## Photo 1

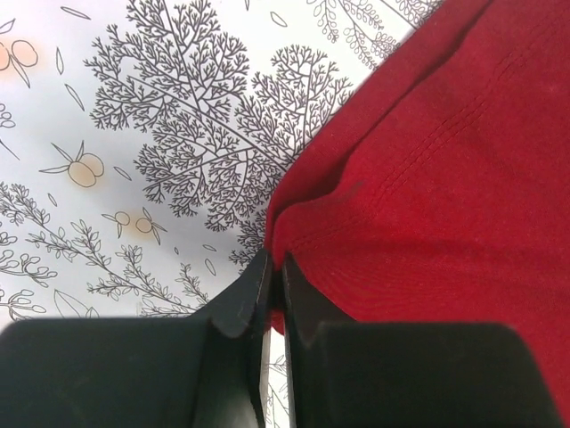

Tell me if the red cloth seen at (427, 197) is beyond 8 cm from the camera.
yes
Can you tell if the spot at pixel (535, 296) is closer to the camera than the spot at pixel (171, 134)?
no
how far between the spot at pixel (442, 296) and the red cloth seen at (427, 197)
5.1 cm
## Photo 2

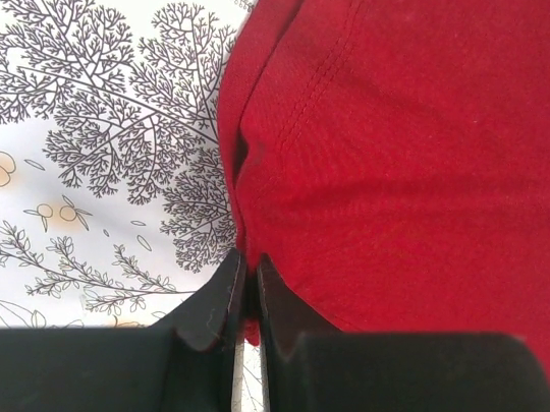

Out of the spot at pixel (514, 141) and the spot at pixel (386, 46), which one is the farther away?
the spot at pixel (514, 141)
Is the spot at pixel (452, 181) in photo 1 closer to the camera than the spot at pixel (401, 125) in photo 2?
yes
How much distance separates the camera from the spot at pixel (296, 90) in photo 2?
15.3 cm
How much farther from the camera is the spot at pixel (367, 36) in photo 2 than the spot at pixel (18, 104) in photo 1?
2.6 cm
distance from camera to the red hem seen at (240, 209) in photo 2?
15.8 cm
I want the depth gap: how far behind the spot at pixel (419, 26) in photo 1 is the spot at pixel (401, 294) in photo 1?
4.0 cm
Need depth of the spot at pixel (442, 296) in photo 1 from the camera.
15.7 cm
